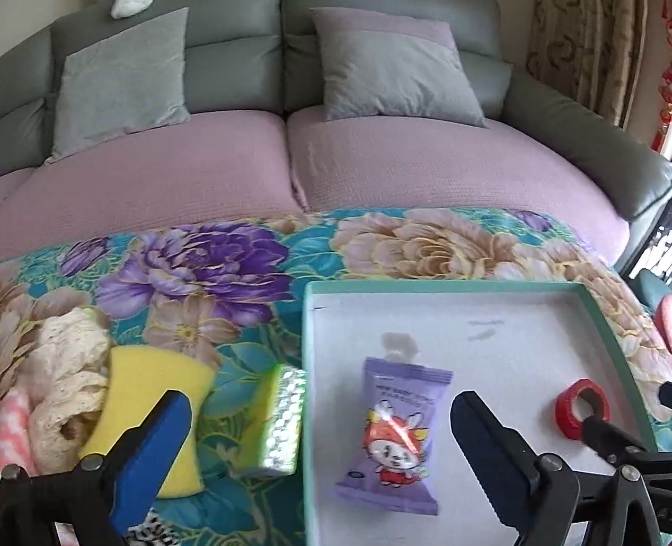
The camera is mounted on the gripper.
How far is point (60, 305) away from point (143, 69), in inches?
26.0
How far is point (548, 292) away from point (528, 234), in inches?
5.2
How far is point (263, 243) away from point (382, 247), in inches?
4.9
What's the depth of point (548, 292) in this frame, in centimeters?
28.0
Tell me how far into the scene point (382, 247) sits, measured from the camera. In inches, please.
13.3
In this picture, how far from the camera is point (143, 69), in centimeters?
58.4
